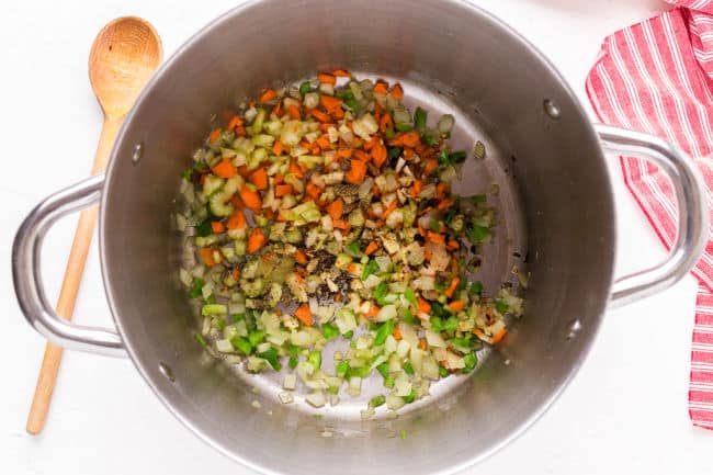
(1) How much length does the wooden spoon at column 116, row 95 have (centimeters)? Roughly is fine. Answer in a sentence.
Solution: The estimated length of the wooden spoon at column 116, row 95 is 29 cm.
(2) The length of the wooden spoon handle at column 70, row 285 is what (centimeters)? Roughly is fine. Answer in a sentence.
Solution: The longest side of the wooden spoon handle at column 70, row 285 is approximately 22 cm.
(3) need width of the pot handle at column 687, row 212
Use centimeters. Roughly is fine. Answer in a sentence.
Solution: The true width of the pot handle at column 687, row 212 is 9 cm.
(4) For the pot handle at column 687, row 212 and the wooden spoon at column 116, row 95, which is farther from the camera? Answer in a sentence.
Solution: Seen from the camera, of the pot handle at column 687, row 212 and the wooden spoon at column 116, row 95 the further one is the wooden spoon.
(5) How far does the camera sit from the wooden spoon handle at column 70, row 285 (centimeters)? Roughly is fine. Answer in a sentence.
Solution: The wooden spoon handle at column 70, row 285 lies at roughly 64 cm from the camera.
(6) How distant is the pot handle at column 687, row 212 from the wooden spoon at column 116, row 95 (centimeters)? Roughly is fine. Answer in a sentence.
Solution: Measured in 3D, the distance from the wooden spoon at column 116, row 95 to the pot handle at column 687, row 212 is 38 cm.
